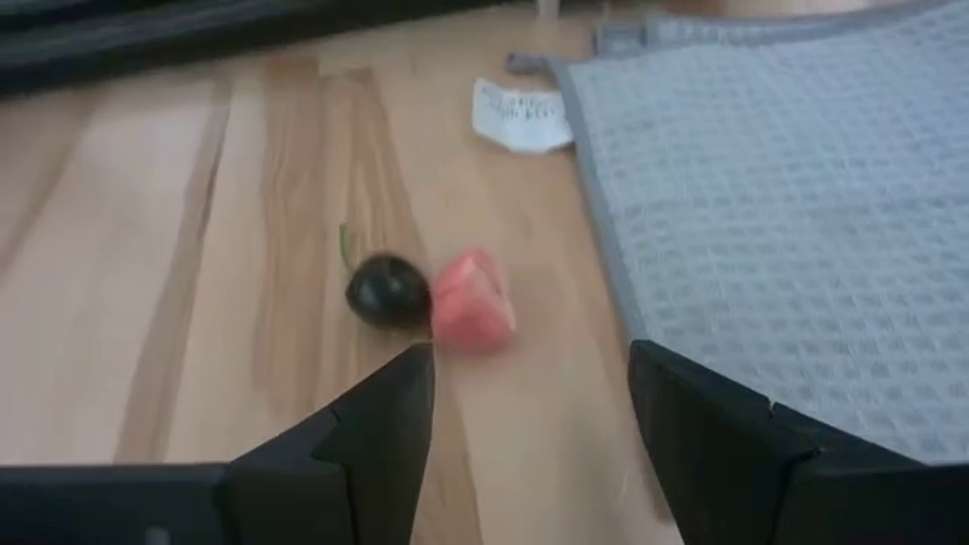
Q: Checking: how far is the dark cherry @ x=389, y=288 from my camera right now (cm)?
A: About 15 cm.
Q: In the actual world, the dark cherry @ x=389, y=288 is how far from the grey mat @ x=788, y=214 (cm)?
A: About 13 cm.
